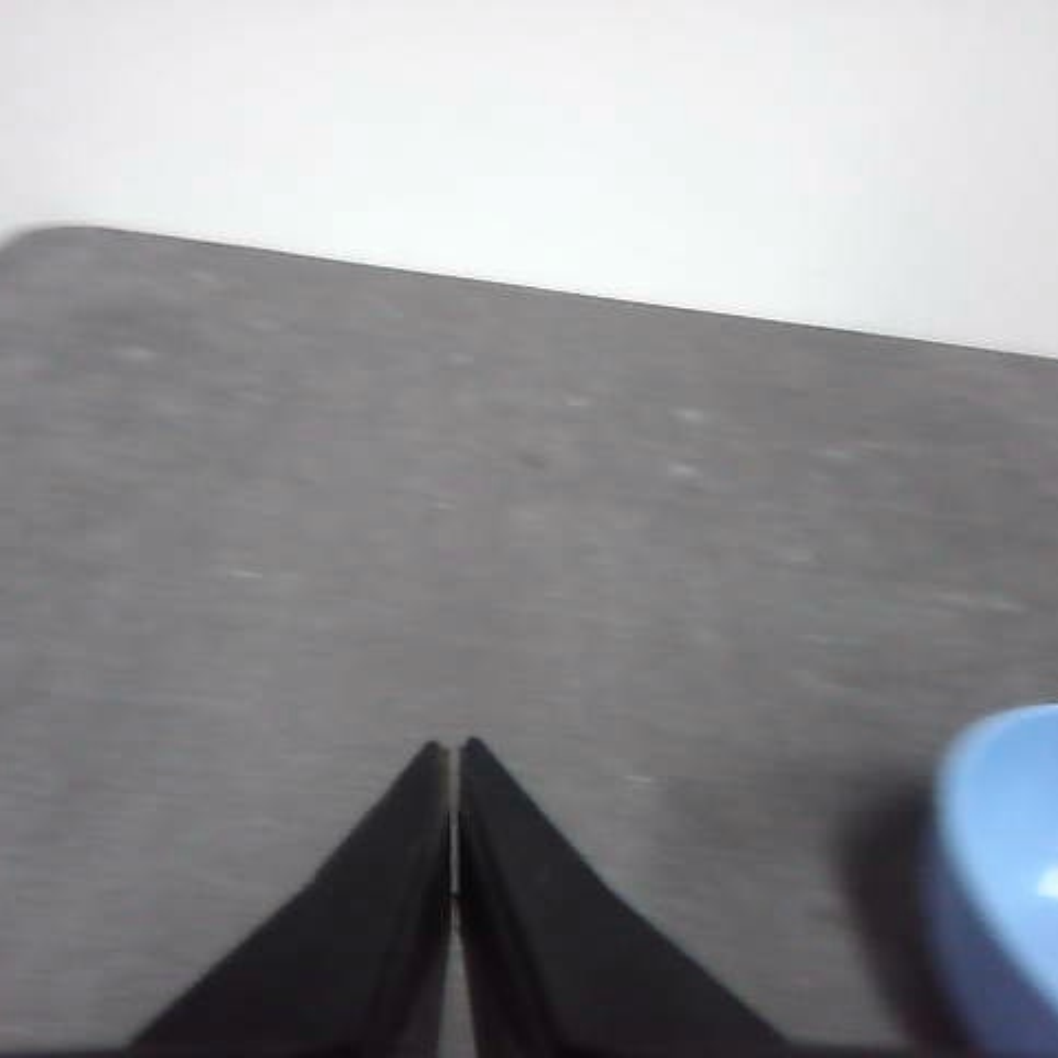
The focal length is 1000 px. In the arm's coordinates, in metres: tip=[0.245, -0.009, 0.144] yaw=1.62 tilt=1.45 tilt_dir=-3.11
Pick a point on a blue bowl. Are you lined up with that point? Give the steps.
Blue bowl: pixel (1034, 882)
Going straight down, the gripper lands: below the image
Gap right in the image ≈ 0.181 m
Gap up in the image ≈ 0.112 m
Image right, in the arm's axes = (cos(yaw), sin(yaw)) = (cos(1.62), sin(1.62)) = (-0.049, 0.999)
Image up, in the arm's axes = (-sin(yaw), cos(yaw)) = (-0.999, -0.049)
Move = gap right * image right + gap up * image up = 0.181 * (-0.049, 0.999) + 0.112 * (-0.999, -0.049) = (-0.121, 0.175) m
Goal = tip + move = (0.245, -0.009) + (-0.121, 0.175) = (0.124, 0.166) m
Length of the move = sqrt((-0.121)^2 + 0.175^2) = 0.213 m
Lined up (within 0.02 m)? 0.213 >= 0.02, so no
